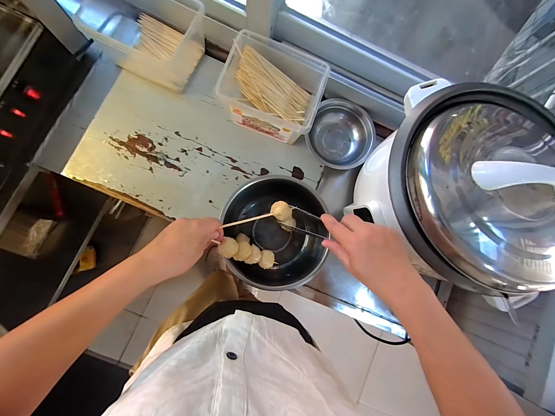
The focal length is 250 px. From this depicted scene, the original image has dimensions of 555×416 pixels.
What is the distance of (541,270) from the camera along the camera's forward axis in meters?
0.47

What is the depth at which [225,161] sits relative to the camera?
577 millimetres

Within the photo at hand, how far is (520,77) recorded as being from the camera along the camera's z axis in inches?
32.45

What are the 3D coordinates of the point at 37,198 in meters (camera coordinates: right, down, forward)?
(-0.743, -0.029, 0.773)

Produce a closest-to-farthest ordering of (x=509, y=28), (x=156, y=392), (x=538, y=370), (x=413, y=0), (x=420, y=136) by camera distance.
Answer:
(x=156, y=392), (x=420, y=136), (x=538, y=370), (x=509, y=28), (x=413, y=0)

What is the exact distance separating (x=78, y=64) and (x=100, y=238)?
2.789 ft

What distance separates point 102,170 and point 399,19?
176.8 cm

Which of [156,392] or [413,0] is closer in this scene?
[156,392]

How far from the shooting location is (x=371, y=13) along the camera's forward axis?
60.95 inches

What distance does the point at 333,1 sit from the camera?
1609 mm

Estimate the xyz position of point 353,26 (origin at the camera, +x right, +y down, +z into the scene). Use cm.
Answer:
(50.7, -120.7, 165.4)

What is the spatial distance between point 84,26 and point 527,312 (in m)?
0.97

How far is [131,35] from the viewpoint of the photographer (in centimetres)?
59.2

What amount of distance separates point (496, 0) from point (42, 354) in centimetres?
179.4

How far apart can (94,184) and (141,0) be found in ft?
1.35

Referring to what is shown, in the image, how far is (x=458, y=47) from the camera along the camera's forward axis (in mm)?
1243

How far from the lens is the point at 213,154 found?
0.58 metres

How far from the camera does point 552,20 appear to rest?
2.685ft

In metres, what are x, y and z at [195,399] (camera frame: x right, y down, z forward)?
(-0.072, 0.169, 0.219)

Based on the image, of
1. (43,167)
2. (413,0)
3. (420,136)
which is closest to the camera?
(420,136)

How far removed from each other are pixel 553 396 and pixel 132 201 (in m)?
0.82

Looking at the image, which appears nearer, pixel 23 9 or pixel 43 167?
pixel 23 9

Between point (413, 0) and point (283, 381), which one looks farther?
point (413, 0)
